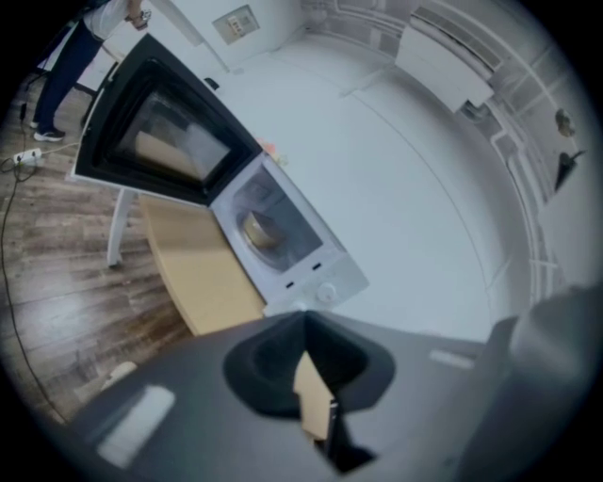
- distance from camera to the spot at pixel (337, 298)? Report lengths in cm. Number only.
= 27.0
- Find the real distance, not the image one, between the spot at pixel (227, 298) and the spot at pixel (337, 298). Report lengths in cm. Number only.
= 22.9
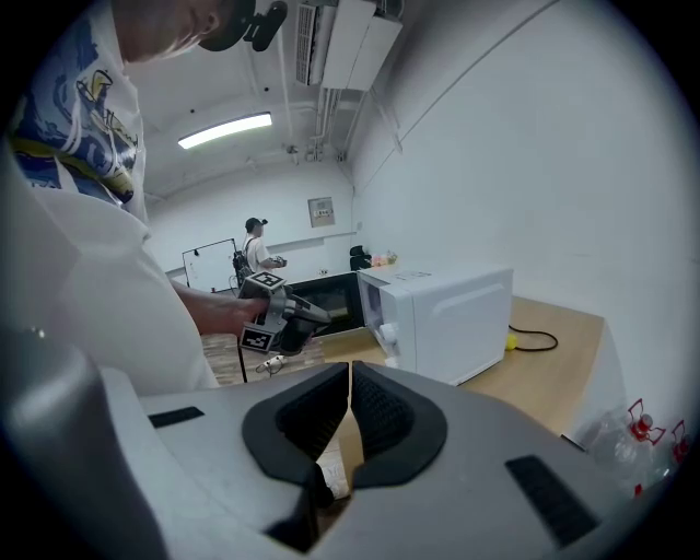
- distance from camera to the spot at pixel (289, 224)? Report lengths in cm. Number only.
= 306.4
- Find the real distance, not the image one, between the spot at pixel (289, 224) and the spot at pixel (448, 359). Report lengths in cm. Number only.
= 336.4
